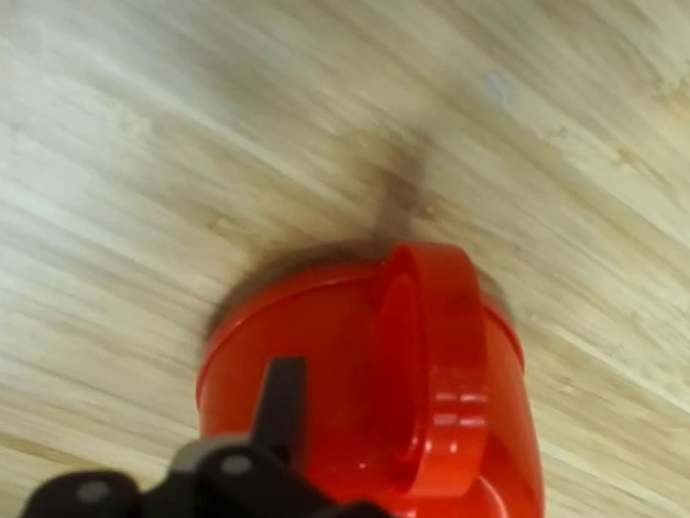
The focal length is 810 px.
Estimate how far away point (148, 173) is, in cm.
21.8
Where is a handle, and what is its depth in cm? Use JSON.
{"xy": [431, 347], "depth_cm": 18.0}
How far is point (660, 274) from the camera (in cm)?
26.9
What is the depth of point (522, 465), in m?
0.227
